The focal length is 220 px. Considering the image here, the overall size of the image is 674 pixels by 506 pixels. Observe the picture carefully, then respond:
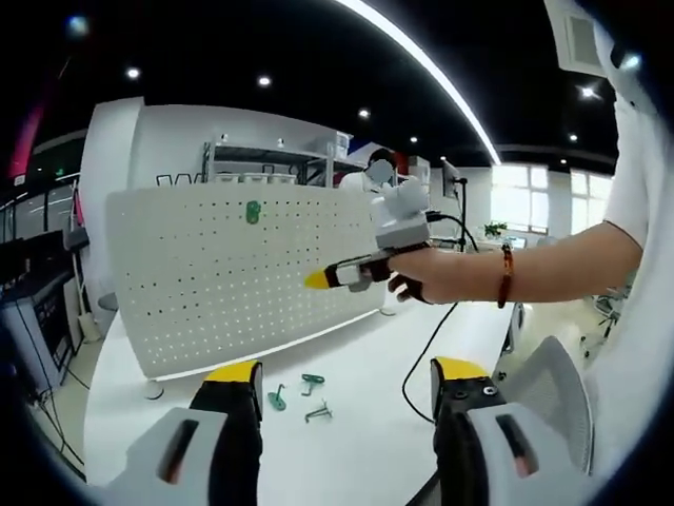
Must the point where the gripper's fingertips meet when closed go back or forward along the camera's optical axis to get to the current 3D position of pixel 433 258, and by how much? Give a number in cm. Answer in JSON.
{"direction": "forward", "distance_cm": 11.6}

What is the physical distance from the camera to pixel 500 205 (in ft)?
14.560

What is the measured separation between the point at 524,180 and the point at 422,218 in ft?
19.639

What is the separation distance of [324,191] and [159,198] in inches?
14.13

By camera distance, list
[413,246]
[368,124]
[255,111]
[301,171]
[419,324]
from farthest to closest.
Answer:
1. [368,124]
2. [301,171]
3. [255,111]
4. [419,324]
5. [413,246]

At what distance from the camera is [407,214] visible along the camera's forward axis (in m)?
0.245

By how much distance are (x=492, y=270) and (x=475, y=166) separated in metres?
6.095

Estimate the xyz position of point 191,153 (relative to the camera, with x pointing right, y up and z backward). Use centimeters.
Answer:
(-182.8, 125.9, -201.0)

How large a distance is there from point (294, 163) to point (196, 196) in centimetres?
295.2

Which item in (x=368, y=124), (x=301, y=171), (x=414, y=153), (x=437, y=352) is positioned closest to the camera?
(x=437, y=352)

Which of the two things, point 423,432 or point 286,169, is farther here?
point 286,169

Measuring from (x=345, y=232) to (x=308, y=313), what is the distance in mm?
225

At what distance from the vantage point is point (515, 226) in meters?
4.226

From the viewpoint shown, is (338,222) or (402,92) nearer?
(338,222)

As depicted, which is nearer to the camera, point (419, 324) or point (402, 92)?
point (419, 324)

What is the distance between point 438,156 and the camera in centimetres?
489.5

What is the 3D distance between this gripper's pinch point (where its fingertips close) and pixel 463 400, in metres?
0.078

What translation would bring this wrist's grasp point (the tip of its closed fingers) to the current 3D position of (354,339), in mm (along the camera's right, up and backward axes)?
(33, -160, -421)

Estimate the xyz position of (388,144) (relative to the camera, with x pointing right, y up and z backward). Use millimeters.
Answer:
(977, 2428, -4297)

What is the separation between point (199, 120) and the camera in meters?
1.970

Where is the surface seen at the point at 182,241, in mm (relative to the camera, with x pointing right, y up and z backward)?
(-280, 28, -317)

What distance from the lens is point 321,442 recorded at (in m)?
0.243

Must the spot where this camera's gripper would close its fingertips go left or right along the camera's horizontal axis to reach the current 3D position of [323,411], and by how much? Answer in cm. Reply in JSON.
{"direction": "left", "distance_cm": 2.9}

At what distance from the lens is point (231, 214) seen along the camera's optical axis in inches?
14.63

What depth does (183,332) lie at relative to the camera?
330 millimetres

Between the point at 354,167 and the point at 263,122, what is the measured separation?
151.2cm

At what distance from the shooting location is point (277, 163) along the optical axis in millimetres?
2879
